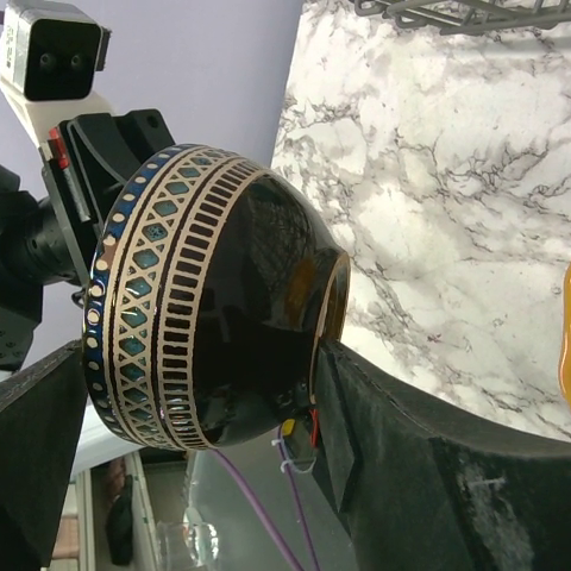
Width of the glossy dark brown bowl please. (Unit: inches) Leave out the unit.
2.7
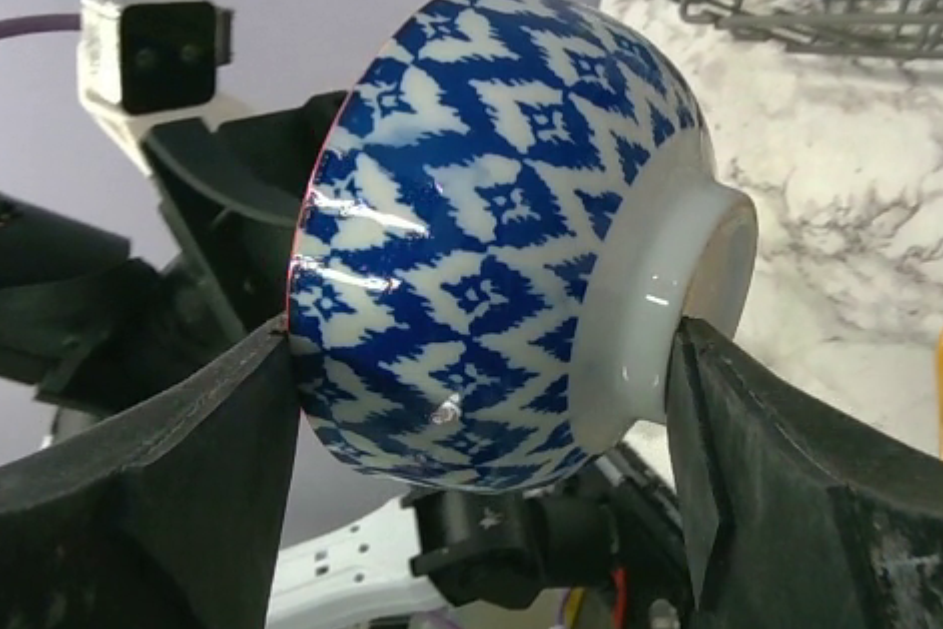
Width of the blue-white bowl near 515,201 please. (Unit: inches) Leave out the unit.
2.7
